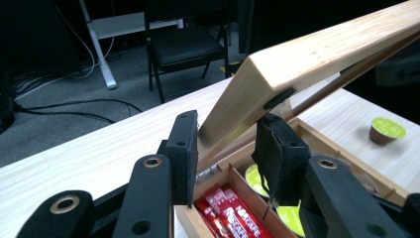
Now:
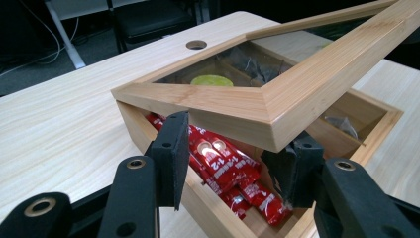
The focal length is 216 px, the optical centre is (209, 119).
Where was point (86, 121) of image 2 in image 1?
hidden
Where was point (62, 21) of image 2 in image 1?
[100, 40]
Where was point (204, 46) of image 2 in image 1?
hidden
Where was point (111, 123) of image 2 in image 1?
hidden
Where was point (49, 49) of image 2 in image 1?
[84, 63]
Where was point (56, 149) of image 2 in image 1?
hidden
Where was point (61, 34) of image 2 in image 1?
[97, 52]
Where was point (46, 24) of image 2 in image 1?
[84, 42]
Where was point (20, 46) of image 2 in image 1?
[60, 62]
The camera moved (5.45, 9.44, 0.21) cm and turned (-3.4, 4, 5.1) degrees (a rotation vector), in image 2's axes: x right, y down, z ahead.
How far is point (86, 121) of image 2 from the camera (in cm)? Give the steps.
Match in image 1: hidden, so can't triangulate
Depth by eye ≈ 32.9 cm
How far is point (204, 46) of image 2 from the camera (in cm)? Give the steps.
Match in image 1: hidden, so can't triangulate
Depth by eye ≈ 50.5 cm
